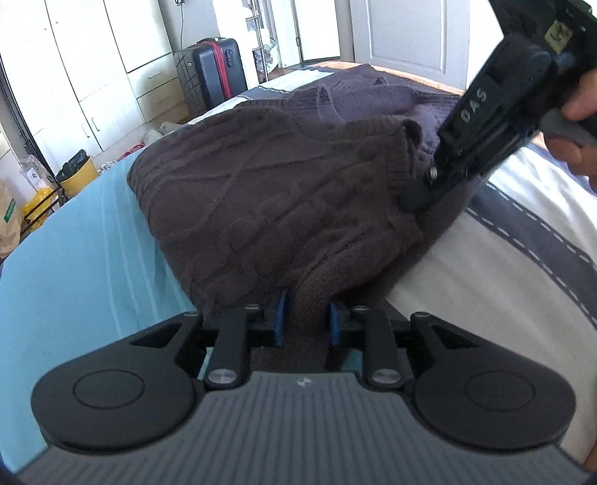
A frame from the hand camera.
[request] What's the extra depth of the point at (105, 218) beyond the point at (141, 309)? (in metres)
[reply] 0.104 m.
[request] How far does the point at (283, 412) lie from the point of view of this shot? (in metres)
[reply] 0.052 m.
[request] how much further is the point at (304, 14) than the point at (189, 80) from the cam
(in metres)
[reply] 1.093 m.
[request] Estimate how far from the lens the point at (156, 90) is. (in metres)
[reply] 1.482 m.
